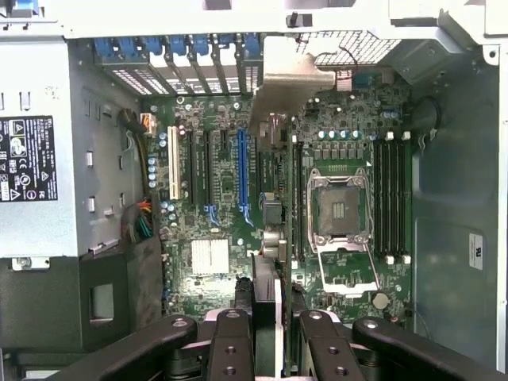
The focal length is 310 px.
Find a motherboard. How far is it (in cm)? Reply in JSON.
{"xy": [211, 258], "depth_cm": 37.8}
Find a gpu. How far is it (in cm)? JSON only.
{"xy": [269, 263], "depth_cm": 15.5}
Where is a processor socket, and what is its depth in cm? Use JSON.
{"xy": [341, 211], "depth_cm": 38.1}
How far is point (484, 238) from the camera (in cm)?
25.6
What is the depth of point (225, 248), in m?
0.377
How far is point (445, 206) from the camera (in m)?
0.315
